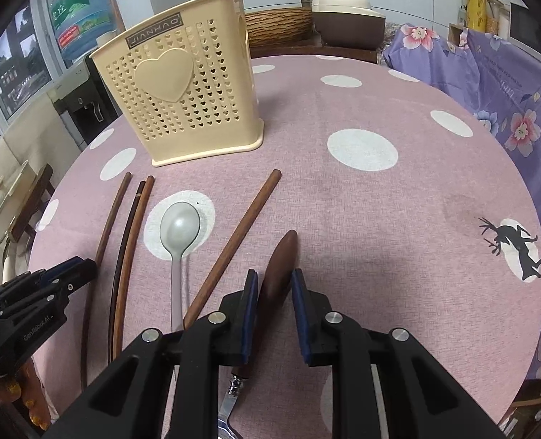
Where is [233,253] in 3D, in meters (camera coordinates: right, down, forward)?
(-0.025, 0.023, 0.147)

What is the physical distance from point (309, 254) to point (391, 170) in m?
0.111

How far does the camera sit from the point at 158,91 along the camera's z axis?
0.503 ft

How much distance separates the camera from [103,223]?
0.192 meters

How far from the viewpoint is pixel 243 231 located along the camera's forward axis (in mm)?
154

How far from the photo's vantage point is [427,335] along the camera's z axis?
9.3 centimetres

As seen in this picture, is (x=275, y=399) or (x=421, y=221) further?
(x=421, y=221)

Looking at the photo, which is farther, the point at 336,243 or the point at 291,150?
the point at 291,150

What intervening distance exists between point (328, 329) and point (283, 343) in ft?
0.167

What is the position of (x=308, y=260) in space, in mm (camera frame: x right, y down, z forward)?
(24, 26, 138)

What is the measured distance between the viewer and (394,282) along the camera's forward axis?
0.118 metres

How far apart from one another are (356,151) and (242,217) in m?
0.125

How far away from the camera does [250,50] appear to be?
0.584 meters

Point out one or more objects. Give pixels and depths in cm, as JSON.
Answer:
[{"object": "wooden-handled spoon", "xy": [280, 261], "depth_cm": 13.2}]

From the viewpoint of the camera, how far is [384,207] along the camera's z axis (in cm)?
15.2

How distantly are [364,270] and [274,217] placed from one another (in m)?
0.074

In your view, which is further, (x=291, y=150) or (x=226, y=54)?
(x=291, y=150)

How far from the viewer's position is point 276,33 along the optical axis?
55.7 centimetres
